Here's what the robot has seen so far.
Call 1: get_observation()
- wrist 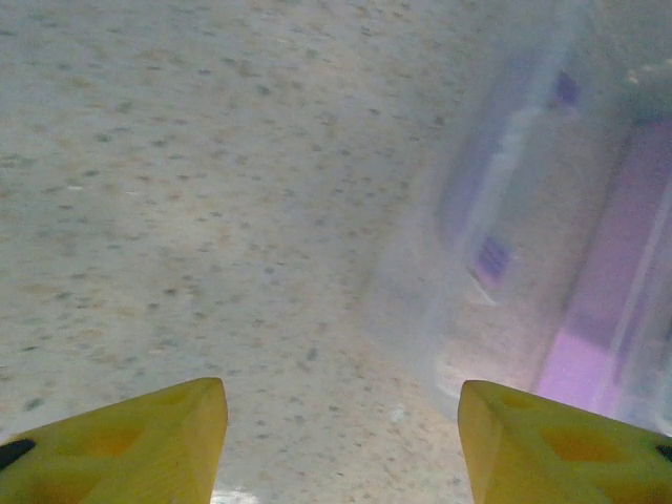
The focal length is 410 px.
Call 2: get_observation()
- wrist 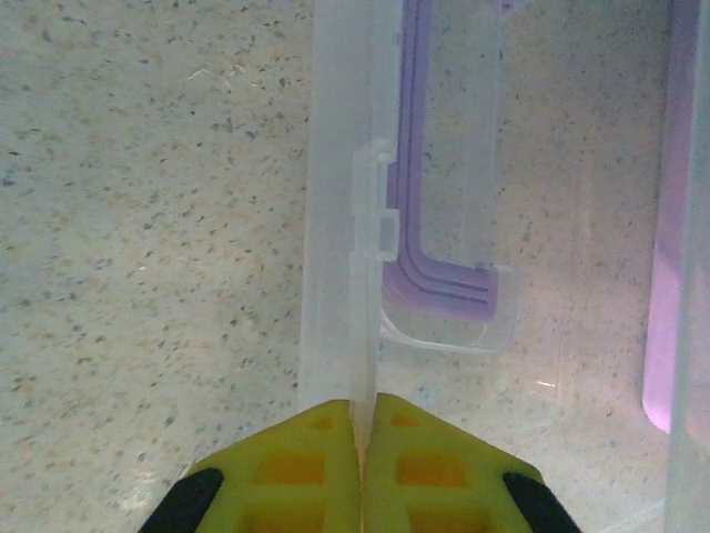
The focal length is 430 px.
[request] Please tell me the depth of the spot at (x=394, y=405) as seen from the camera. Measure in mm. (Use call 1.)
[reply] 201 mm
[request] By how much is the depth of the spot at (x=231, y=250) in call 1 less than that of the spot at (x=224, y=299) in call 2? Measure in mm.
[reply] 34 mm
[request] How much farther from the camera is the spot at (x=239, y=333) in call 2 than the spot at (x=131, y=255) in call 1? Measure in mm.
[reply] 53 mm
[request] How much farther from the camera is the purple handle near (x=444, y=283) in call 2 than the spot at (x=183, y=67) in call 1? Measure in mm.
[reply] 64 mm
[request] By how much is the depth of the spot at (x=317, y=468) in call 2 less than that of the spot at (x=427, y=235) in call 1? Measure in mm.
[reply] 130 mm
